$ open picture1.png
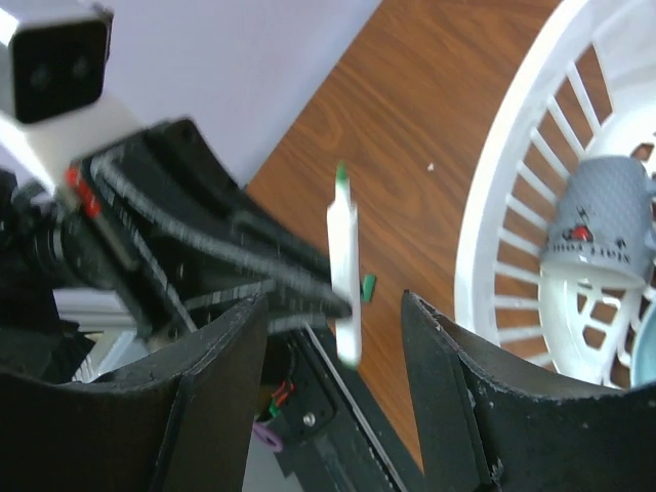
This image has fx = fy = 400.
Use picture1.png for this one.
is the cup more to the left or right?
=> right
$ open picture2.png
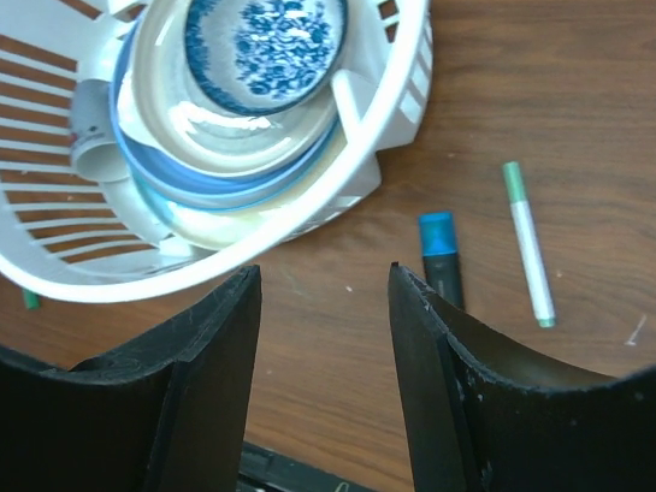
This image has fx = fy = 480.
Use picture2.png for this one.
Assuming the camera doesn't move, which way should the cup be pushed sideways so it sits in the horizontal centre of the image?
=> right
